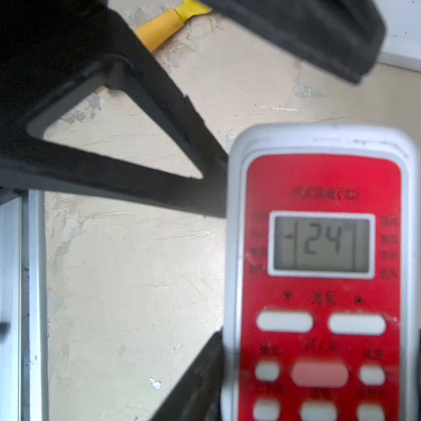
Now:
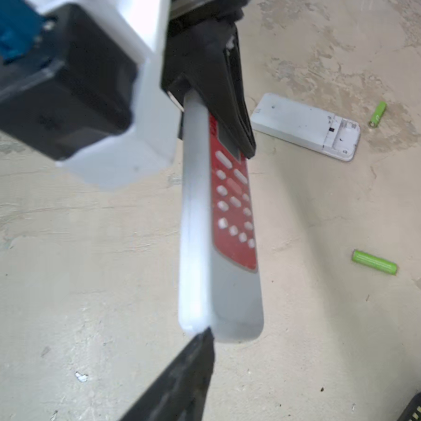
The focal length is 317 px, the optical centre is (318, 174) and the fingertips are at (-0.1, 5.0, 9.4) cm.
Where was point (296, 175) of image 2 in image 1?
[392, 115]
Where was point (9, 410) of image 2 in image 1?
[98, 407]
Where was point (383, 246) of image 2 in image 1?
out of view
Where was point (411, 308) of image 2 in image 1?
out of view
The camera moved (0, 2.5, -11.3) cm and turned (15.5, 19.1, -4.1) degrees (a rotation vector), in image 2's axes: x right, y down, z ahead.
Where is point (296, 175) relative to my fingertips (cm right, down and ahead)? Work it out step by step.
Same point in image 1: (392, 115)
Lens distortion: small, but non-square pixels can throw off triangulation
Depth by eye ≈ 35.7 cm
Right of the camera = (x − centre x) × depth / focal length = (296 − 318) × 35.7 / 317 = -2.5 cm
Down from the camera = (y − centre y) × depth / focal length = (175 − 174) × 35.7 / 317 = 0.1 cm
Offset = (right, down, depth) − fingertips = (-2.5, 0.1, 35.7) − (-0.1, 5.0, 9.4) = (-2.4, -4.9, 26.3) cm
If I closed now, would that point be between the fingertips? no
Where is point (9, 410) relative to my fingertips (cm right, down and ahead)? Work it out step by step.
Same point in image 1: (98, 407)
Lens distortion: small
Without the rotation = (98, 407) rotated by (-15.5, -19.1, 4.1) degrees = (-332, 741)
Shift in x = -332 − 9 = -341 px
Pixels from centre = -332 − 318 = -650 px
Depth = (focal length × move right − pixels from centre × move ahead) / shift = (317 × 0 − (-650) × (-11.3)) / (-341) = (0 − 7345) / (-341) = -7345 / (-341) = 21.5 cm
Right of the camera ≈ -21.1 cm
Down from the camera ≈ 15.0 cm
Offset = (right, down, depth) − fingertips = (-21.1, 15.0, 21.5) − (-0.1, 5.0, 9.4) = (-21.0, 10.0, 12.1) cm
If I closed now, would that point be between the fingertips? no
